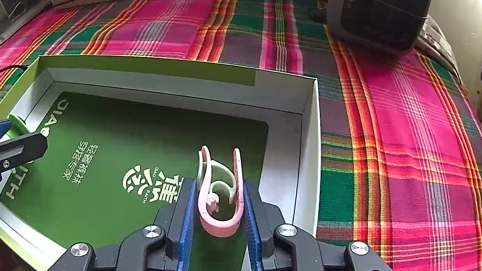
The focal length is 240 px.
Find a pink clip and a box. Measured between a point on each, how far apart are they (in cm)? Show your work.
Pink clip: pixel (208, 198), depth ≈ 11.1 cm
Box: pixel (274, 107), depth ≈ 16.0 cm
Difference across the image ≈ 6.5 cm
Depth difference = 16.0 − 11.1 = 4.9 cm
Total distance = √(difference across the image² + depth difference²) = √(6.5² + 4.9²) = 8.1 cm
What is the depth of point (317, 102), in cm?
12.2
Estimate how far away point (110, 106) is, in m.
0.175
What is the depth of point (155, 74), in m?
0.163
